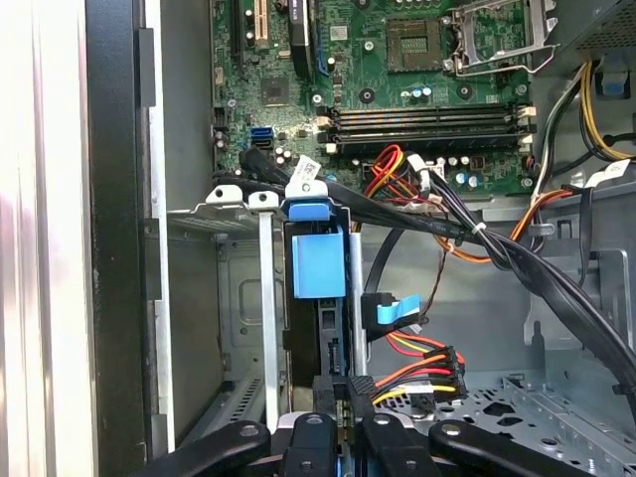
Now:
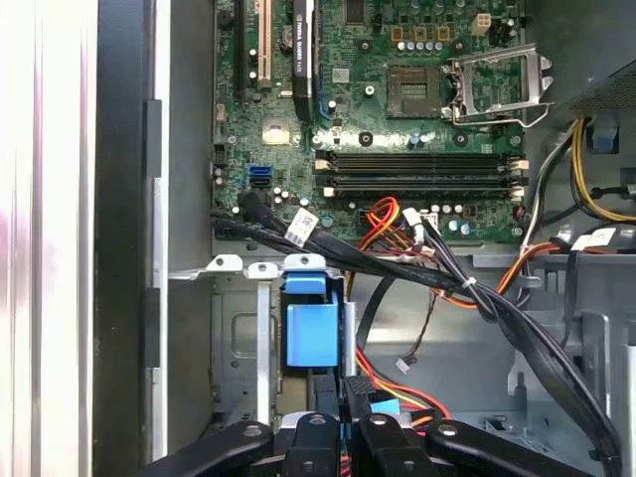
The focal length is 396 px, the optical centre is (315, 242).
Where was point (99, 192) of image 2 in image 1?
[93, 121]
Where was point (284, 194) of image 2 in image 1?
[286, 154]
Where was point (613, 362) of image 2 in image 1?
[633, 298]
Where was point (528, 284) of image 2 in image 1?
[540, 232]
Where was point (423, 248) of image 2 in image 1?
[430, 196]
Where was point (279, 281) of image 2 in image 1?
[282, 216]
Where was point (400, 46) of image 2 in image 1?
[399, 0]
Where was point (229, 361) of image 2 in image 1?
[238, 328]
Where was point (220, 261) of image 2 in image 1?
[219, 193]
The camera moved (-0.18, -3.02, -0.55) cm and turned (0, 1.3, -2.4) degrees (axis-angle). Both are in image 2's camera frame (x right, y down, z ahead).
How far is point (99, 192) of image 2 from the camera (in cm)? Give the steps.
In image 1: (93, 121)
Lens distortion: small
Corrected for the turn = (93, 121) rotated by (0, -1.3, 2.4) degrees = (86, 110)
Parallax in y = 110 - 192 = -82 px
Pixels from centre = 110 - 242 = -132 px
Depth = (focal length * move down - pixels from centre * move ahead) / parallax = (396 * (-3.02) - (-132) * (-0.55)) / (-82) = (-1195.92 - 72.6) / (-82) = -1268.52 / (-82) = 15.5 cm
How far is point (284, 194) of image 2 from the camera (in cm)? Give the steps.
In image 1: (286, 154)
Lens distortion: small
Corrected for the turn = (286, 154) rotated by (0, -1.3, 2.4) degrees = (281, 153)
Parallax in y = 153 - 194 = -41 px
Pixels from centre = 153 - 242 = -89 px
Depth = (focal length * move down - pixels from centre * move ahead) / parallax = (396 * (-3.02) - (-89) * (-0.55)) / (-41) = (-1195.92 - 48.95) / (-41) = -1244.87 / (-41) = 30.4 cm
